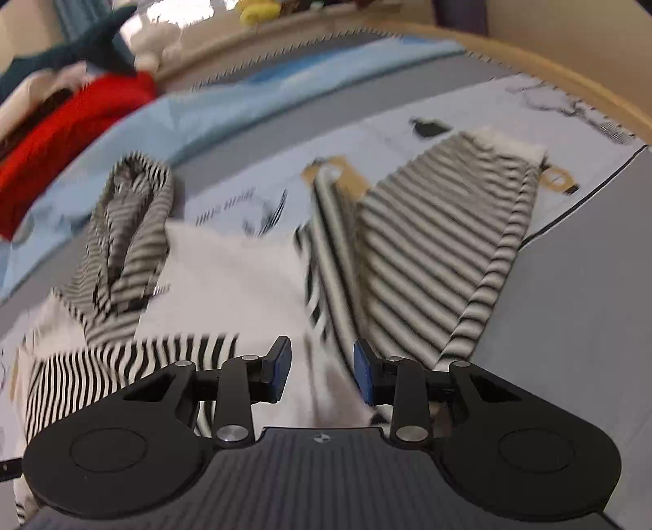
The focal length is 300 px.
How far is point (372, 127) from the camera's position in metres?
0.411

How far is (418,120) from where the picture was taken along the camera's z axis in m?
0.399

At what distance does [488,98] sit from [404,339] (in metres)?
0.463

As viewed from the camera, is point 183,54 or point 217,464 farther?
point 183,54

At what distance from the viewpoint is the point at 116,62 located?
54.2cm

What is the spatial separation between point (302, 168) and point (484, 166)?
230mm

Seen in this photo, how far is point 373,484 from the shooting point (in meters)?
0.043

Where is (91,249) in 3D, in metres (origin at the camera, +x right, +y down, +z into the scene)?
(-0.404, -0.041, 0.417)

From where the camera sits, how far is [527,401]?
5.9 cm

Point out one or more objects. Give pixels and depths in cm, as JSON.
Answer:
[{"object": "striped sleeve", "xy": [440, 253], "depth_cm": 25.2}, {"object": "hood", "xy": [131, 228], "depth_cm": 38.8}]

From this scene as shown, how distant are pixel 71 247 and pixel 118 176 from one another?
0.186 metres

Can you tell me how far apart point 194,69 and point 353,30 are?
0.644 meters

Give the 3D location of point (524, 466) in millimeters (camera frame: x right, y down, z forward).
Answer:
(39, 37, 40)

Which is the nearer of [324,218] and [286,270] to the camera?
[324,218]

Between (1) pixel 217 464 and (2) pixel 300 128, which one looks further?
(2) pixel 300 128

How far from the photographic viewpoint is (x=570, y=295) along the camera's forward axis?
192 mm

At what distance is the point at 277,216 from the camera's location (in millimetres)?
336

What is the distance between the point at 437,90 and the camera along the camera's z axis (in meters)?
0.457
